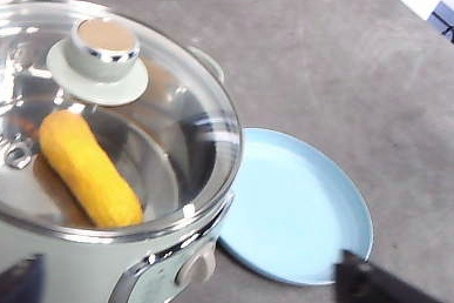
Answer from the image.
distance from fingertips to the lid = 34 centimeters.
the yellow corn approach depth from the jaw tips = 27 centimeters.
L/R offset from the jaws to the yellow corn = 8 centimeters left.
